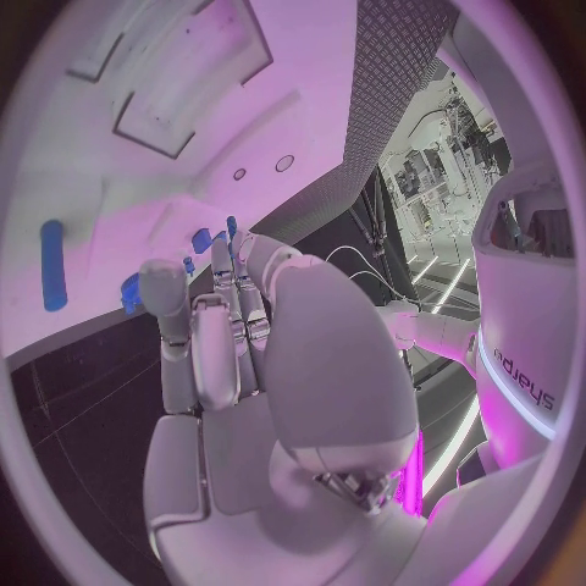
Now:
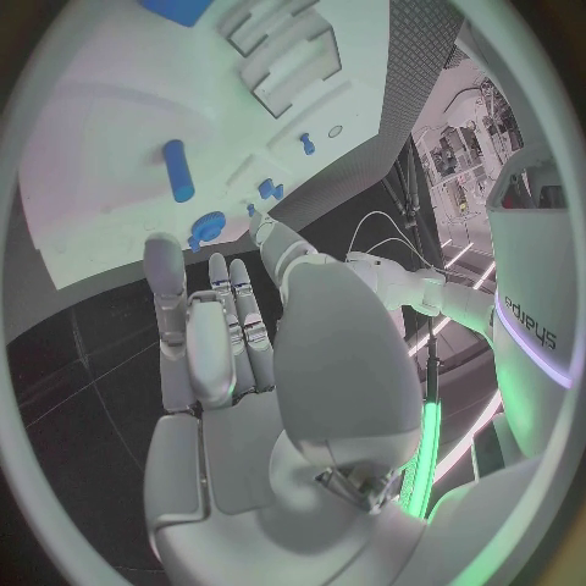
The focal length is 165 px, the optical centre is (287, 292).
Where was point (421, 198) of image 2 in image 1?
[388, 224]
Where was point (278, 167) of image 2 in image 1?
[214, 213]
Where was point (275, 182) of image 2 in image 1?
[212, 231]
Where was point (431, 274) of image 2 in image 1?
[403, 305]
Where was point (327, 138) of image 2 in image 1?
[275, 172]
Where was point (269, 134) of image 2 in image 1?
[185, 177]
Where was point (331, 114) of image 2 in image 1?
[274, 140]
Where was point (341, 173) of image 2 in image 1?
[300, 210]
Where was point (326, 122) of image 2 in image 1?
[268, 152]
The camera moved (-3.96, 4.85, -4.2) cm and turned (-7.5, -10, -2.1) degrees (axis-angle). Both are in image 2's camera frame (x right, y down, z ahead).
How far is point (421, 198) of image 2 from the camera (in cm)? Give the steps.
In image 1: (388, 224)
Lens distortion: too large to triangulate
Depth ≈ 98.6 cm
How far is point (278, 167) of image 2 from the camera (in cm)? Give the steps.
In image 1: (214, 213)
Lens distortion: too large to triangulate
Depth ≈ 21.7 cm
